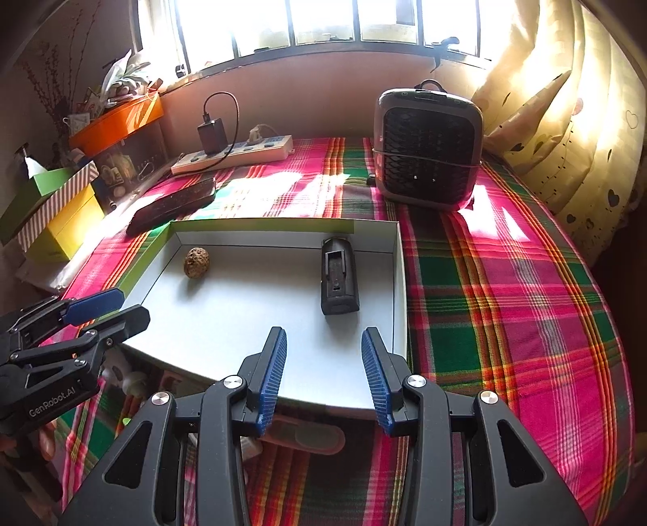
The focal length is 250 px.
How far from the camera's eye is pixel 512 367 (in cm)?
13.4

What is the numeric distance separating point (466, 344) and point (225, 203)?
12.62 inches

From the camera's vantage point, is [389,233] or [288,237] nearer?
[389,233]

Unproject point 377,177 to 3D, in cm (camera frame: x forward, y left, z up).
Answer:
(26.6, -6.5, 10.8)

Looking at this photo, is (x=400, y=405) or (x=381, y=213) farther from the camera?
(x=381, y=213)

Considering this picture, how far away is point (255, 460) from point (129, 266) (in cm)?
28.2

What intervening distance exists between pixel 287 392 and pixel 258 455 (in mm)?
47

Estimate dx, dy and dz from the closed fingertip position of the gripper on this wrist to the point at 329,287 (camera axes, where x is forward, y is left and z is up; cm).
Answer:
(4.8, -0.5, 2.5)

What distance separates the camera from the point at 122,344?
0.138 m

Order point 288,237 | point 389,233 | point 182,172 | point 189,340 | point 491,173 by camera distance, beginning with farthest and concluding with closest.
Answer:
1. point 182,172
2. point 491,173
3. point 288,237
4. point 389,233
5. point 189,340

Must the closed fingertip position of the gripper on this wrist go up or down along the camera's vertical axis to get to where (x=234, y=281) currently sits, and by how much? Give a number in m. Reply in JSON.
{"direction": "up", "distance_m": 0.028}

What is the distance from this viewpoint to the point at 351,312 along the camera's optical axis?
0.182m

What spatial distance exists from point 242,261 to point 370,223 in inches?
4.86

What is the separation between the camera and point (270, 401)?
8.0cm

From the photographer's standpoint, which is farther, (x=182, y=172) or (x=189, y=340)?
(x=182, y=172)

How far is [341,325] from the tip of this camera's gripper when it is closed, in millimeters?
48

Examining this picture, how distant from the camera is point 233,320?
187 mm

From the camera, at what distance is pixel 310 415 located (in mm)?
120

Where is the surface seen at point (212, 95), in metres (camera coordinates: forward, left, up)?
(0.358, 0.209, 0.339)

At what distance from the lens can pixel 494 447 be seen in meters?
0.042

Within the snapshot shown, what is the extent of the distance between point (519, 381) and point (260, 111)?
2.111ft

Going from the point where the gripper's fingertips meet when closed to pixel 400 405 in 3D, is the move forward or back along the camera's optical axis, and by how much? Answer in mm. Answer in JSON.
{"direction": "back", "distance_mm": 59}

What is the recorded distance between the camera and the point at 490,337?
154 mm

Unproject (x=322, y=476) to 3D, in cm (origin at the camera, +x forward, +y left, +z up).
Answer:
(10.9, -0.1, -11.9)

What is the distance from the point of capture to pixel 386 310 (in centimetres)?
18.0

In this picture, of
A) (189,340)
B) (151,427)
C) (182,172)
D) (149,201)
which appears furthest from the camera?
(182,172)

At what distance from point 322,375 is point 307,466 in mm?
61
